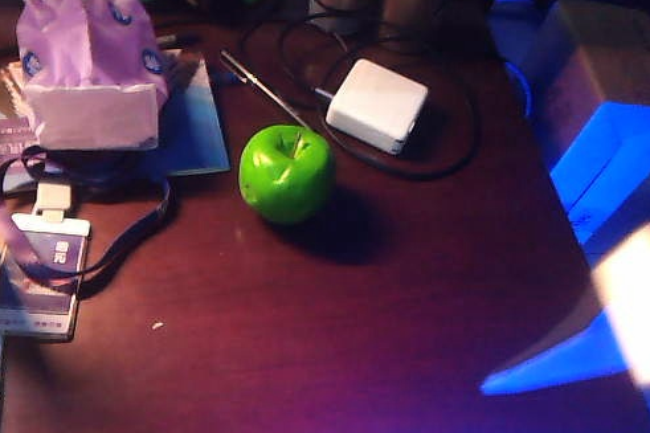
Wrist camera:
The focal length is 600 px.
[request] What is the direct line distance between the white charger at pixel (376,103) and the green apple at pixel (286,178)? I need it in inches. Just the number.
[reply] 6.4
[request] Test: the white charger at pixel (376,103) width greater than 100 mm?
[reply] no
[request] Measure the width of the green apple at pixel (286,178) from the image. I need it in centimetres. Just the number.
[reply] 7.5
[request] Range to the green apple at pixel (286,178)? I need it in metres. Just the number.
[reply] 0.466
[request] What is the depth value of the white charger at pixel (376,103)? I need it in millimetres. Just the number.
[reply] 572
